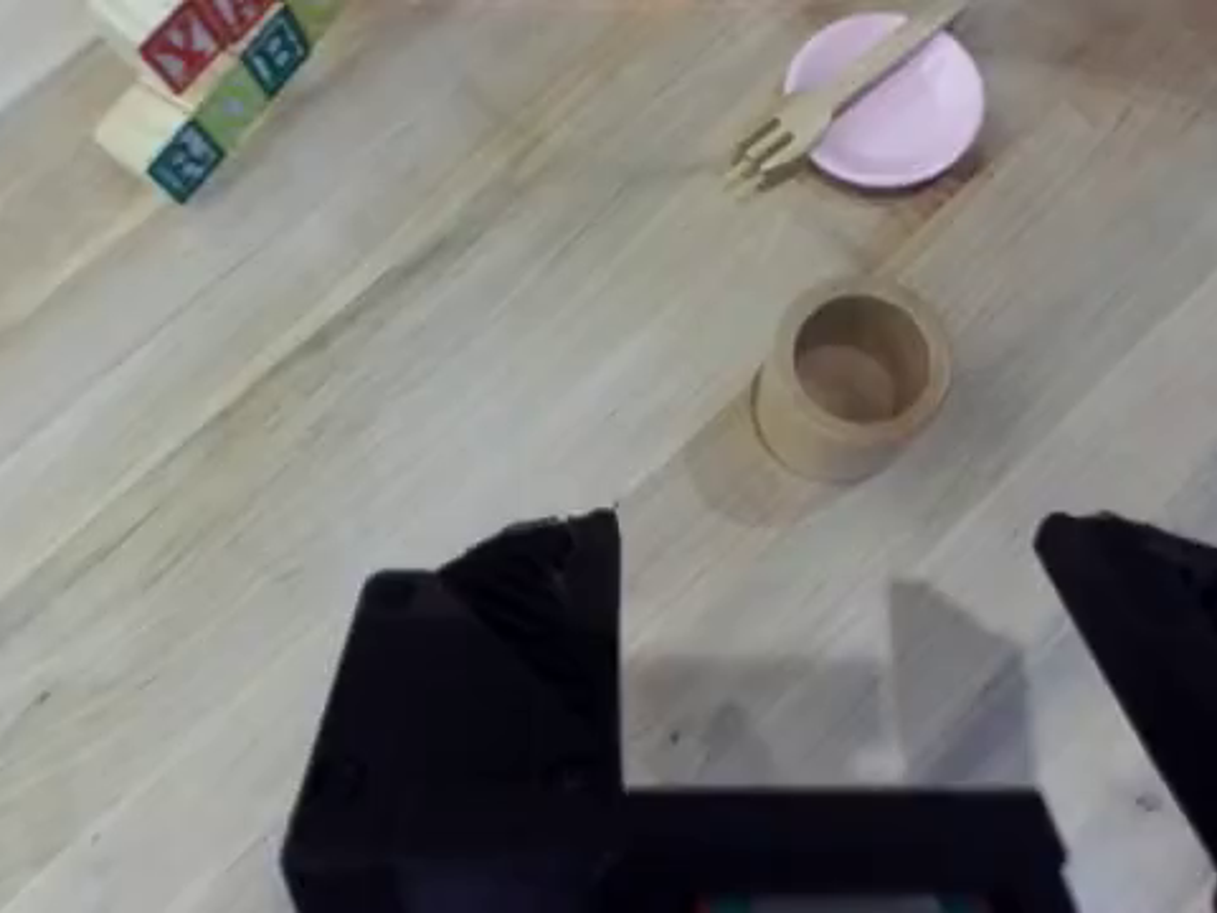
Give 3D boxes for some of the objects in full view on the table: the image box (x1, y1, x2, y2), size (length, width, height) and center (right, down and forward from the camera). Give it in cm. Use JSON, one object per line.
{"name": "wooden cup", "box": [753, 282, 951, 482], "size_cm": [5.9, 5.5, 5.8], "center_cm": [8.2, -2.2, 32.4]}

